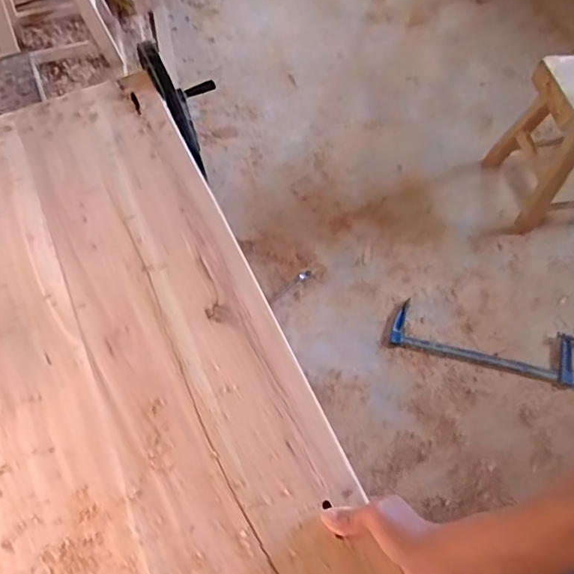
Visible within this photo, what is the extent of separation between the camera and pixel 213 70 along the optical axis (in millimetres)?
2235

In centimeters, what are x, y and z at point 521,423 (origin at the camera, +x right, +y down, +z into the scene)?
(67.3, 39.3, 147.6)

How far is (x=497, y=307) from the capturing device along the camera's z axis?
1616 mm

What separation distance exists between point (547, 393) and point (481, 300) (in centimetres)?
32.3

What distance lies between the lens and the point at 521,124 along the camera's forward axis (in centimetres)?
161.2

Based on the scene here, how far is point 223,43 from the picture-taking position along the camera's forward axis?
228.2 cm

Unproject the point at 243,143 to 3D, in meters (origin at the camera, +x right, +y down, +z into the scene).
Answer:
(-0.175, -0.574, 2.082)

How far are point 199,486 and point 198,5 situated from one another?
2.466 meters

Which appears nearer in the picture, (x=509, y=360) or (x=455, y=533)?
(x=455, y=533)

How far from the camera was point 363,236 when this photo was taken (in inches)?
71.05

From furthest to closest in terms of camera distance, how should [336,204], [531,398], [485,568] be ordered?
[336,204], [531,398], [485,568]

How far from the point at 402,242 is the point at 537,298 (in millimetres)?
498

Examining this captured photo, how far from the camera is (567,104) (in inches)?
53.44

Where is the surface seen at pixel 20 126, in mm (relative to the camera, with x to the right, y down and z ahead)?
(-432, -261, 854)

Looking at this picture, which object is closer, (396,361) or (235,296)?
(235,296)

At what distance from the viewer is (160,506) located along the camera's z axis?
0.560m

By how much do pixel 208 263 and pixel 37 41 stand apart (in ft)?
7.084

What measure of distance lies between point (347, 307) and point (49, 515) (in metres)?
1.273

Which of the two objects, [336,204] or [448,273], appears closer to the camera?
[448,273]

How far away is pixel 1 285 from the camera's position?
70.6cm

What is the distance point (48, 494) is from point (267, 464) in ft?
0.786

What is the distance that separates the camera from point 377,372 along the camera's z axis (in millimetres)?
1573

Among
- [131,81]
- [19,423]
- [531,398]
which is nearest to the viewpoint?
[19,423]
